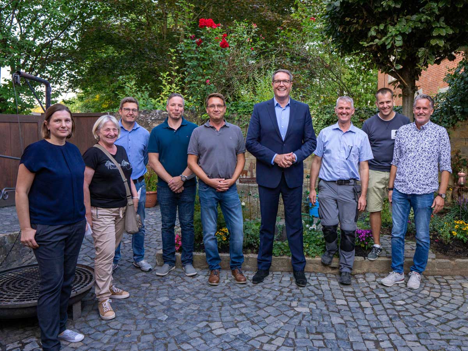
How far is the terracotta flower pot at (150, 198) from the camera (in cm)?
796.1
